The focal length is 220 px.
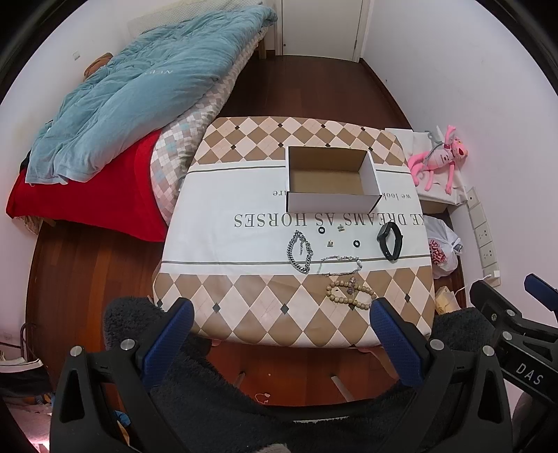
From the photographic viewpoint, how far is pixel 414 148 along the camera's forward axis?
0.856m

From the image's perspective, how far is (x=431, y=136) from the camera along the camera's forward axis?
838mm

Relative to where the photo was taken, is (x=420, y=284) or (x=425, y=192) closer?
(x=420, y=284)

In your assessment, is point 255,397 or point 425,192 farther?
point 425,192

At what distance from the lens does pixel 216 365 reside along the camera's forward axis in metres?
0.682

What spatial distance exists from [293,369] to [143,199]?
0.753 metres

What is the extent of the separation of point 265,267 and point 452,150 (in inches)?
38.20

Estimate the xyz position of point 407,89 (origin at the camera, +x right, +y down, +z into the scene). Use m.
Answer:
(0.895, -1.044, 1.042)

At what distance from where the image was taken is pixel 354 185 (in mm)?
455

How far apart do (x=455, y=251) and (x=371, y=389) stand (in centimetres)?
66.7

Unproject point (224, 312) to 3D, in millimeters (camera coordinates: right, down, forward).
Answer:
(-98, 134, 353)

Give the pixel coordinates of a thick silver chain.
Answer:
[300,252]

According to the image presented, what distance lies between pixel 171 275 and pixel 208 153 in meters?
0.319

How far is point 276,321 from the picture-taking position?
348 millimetres

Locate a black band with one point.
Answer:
[389, 241]

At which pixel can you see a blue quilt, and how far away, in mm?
[138, 86], 399 mm

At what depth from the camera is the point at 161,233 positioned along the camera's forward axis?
0.625 metres

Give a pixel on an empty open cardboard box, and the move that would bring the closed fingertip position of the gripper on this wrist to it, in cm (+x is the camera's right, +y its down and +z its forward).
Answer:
(331,181), offset (11.6, -15.9, 33.0)

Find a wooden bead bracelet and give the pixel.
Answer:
(348, 293)

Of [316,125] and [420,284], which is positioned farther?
[316,125]

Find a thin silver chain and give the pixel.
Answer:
[340, 265]

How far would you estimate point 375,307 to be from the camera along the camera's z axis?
0.102 m

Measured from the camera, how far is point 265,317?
351 mm
